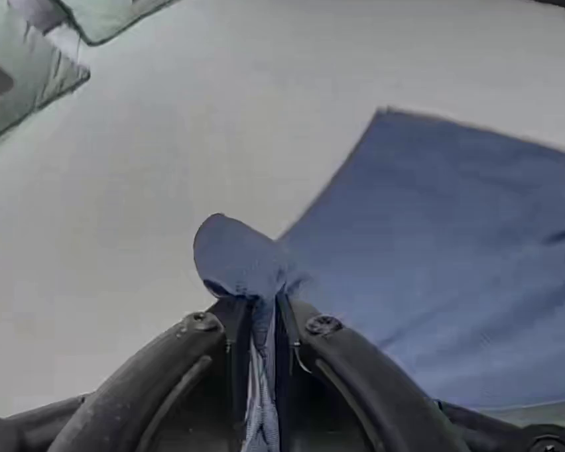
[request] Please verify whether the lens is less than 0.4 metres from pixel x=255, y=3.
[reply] no
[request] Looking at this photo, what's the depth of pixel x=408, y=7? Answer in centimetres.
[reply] around 68.8 centimetres
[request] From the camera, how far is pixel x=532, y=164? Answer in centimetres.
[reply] around 32.5 centimetres
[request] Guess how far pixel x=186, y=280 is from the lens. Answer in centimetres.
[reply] around 26.6 centimetres
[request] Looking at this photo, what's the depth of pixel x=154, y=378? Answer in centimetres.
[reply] around 7.3 centimetres
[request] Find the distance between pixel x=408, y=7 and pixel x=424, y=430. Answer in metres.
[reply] around 0.840 metres
